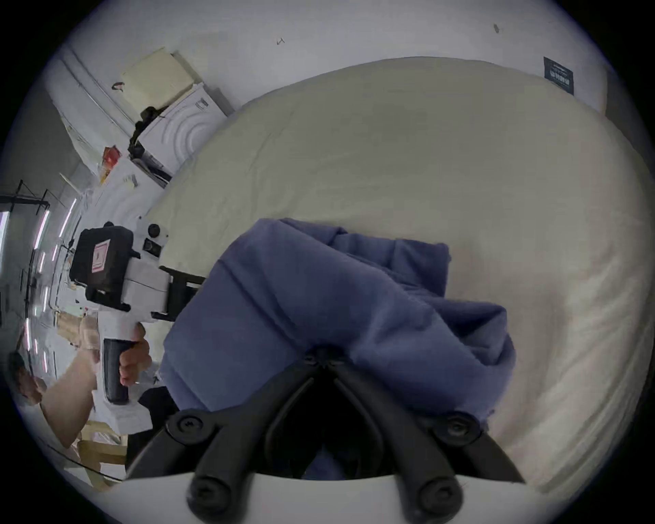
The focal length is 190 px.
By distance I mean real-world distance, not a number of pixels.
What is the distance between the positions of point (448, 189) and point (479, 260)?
65 mm

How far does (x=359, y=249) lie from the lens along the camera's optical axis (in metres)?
0.135

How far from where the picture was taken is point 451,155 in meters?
0.145

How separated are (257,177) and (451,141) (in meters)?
0.260

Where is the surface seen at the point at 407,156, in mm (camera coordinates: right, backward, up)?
(79, -164, 106)

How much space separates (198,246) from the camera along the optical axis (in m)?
0.251

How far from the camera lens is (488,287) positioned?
9.4 cm

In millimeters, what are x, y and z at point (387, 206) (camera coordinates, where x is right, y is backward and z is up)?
(49, -149, 46)

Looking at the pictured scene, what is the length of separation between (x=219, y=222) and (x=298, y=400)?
263 mm

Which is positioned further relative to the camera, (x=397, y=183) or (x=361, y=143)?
(x=361, y=143)

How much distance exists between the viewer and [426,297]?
0.319 feet

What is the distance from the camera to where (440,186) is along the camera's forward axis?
137 millimetres

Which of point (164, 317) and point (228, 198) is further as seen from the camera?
point (228, 198)

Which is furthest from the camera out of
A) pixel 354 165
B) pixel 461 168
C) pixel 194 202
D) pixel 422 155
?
pixel 194 202

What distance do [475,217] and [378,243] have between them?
0.079m

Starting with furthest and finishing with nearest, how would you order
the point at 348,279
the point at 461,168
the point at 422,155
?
the point at 422,155
the point at 461,168
the point at 348,279

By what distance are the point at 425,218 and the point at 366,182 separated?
0.221 feet

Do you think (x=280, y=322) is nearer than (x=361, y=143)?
Yes

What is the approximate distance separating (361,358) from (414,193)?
13.1 centimetres

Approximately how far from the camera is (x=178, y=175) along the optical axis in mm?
634

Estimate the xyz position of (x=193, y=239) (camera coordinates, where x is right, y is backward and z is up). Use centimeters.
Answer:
(-22.1, -26.9, 3.8)

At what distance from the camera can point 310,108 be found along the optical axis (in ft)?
1.081

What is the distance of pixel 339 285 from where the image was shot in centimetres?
10.9
